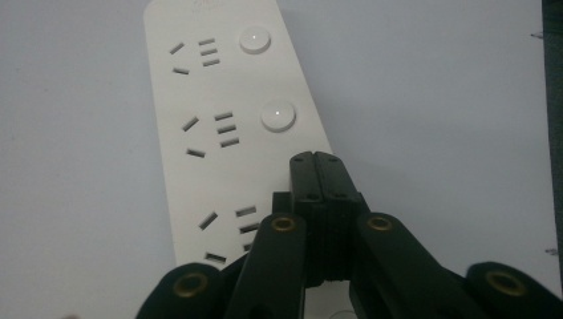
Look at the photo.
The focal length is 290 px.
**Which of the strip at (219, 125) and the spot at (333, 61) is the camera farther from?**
It's the spot at (333, 61).

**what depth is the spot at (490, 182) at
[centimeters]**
Maybe 14 cm.

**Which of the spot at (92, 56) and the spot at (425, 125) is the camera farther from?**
It would be the spot at (92, 56).

